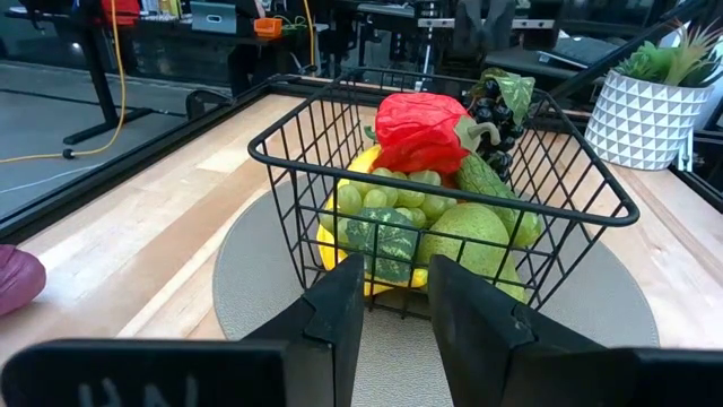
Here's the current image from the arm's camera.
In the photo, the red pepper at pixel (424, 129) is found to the right of the gripper.
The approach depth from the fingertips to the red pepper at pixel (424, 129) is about 21.2 centimeters.
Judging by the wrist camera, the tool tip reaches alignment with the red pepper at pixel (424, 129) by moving up.
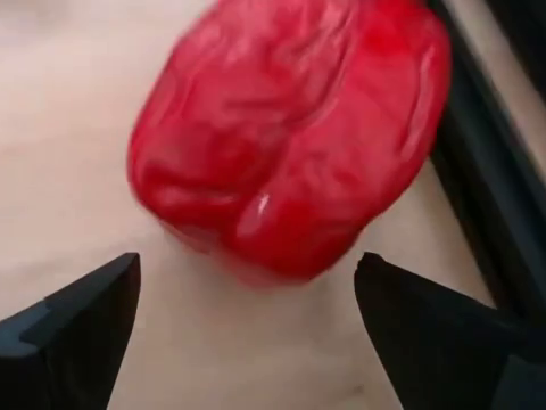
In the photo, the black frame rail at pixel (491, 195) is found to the right of the gripper.
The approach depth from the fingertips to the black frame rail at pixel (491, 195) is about 1.8 centimeters.
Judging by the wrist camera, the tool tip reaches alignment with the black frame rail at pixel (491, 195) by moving up.
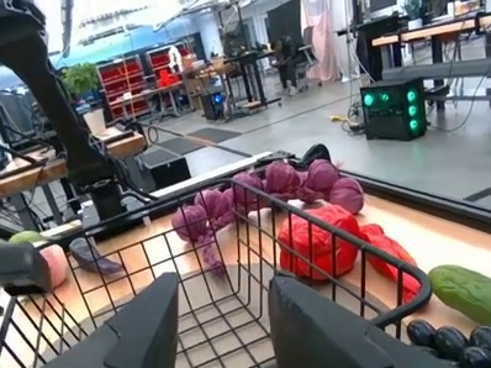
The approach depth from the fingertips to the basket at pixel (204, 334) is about 23.9 centimeters.
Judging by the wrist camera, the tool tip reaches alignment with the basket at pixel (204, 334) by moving down.
